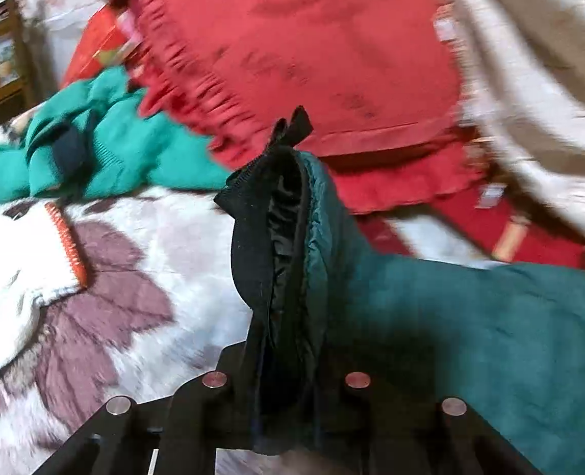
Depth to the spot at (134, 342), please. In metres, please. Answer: 0.144 meters.
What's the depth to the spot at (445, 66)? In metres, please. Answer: 0.208 meters.
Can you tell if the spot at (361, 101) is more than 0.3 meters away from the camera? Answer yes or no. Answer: No.
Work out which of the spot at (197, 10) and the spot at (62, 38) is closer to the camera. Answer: The spot at (197, 10).
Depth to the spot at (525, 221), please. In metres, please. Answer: 0.254 meters.
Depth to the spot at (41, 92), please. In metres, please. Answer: 0.723 meters.
